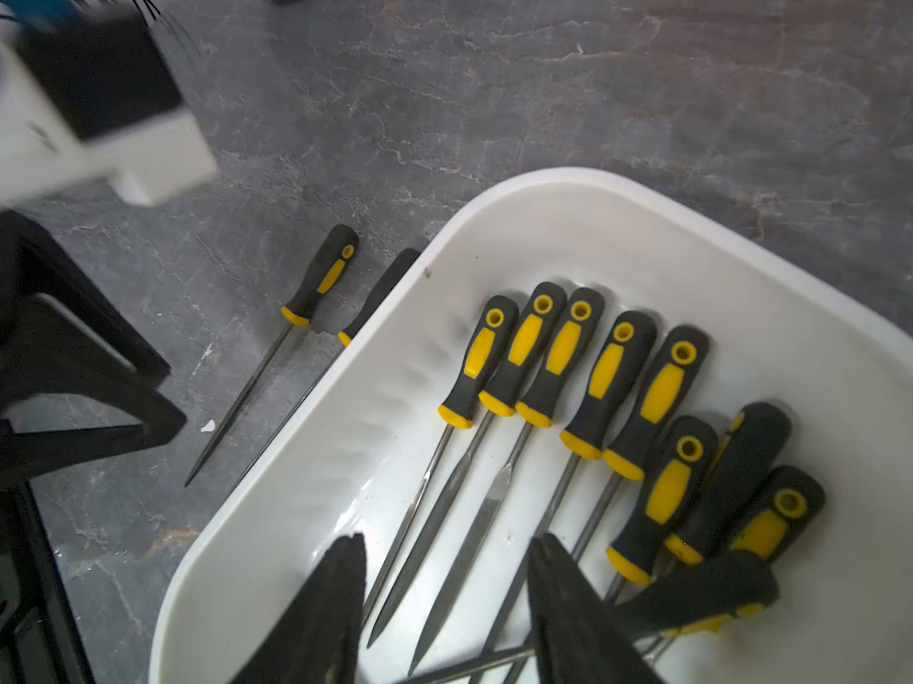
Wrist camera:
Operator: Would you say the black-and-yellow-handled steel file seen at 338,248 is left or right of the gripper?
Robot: Left
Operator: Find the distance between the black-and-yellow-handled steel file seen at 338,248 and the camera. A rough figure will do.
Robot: 231 millimeters
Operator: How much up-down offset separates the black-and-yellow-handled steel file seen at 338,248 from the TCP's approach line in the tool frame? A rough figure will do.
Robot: 21 millimeters up
